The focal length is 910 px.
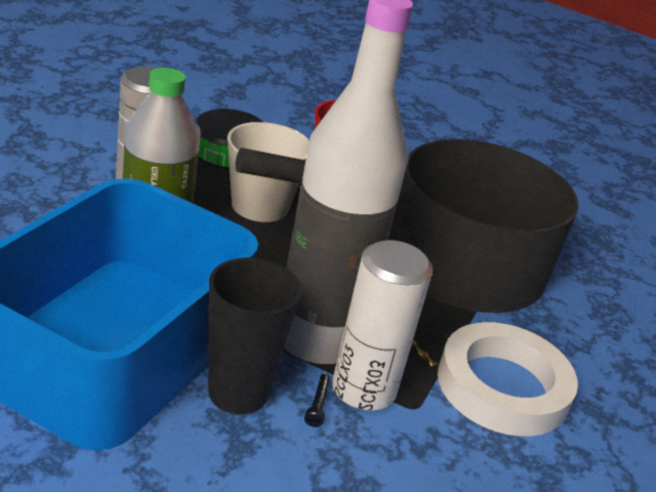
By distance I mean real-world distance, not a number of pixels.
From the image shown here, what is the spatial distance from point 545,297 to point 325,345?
26.6cm

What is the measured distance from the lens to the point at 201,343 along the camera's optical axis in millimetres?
705

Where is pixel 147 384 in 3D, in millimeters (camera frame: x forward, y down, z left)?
(648, 99, 128)

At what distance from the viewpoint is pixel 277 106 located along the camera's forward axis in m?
1.15

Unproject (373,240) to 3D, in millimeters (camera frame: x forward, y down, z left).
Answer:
(702, -4, -35)

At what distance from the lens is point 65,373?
2.013 feet

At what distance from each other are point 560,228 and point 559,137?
422mm

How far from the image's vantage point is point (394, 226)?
0.90 meters

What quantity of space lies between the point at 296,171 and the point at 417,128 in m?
0.41

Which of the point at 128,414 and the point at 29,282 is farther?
the point at 29,282

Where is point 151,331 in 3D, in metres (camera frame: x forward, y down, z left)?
(0.630, 0.059, 0.122)

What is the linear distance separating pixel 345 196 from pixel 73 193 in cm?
35.7

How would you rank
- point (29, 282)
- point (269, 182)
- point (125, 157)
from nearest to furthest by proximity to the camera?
point (29, 282), point (125, 157), point (269, 182)

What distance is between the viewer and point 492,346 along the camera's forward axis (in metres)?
0.80

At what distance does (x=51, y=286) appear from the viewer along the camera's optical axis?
2.482 feet

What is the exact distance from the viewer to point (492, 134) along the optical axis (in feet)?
3.92

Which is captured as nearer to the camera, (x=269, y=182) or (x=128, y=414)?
(x=128, y=414)

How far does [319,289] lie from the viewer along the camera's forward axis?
722 mm

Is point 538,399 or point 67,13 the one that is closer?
point 538,399

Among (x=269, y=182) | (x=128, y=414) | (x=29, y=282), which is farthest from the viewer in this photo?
(x=269, y=182)

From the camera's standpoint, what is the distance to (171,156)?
78.8 centimetres

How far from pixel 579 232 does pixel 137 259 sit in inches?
19.49

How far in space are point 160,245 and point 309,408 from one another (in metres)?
0.21
